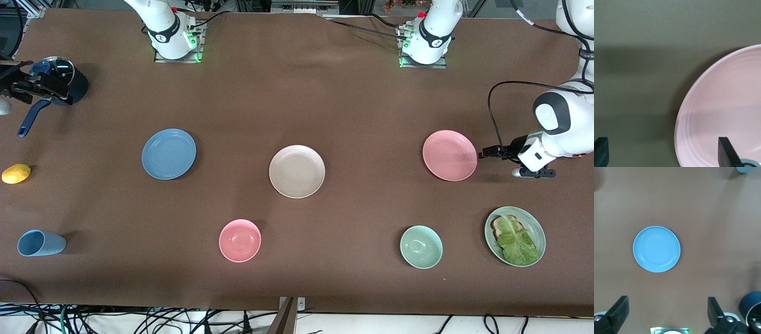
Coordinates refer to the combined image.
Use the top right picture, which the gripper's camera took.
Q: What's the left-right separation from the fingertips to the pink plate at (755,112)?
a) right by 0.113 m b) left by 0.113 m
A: a
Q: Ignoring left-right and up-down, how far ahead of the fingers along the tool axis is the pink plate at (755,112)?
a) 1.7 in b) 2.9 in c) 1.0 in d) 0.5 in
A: b
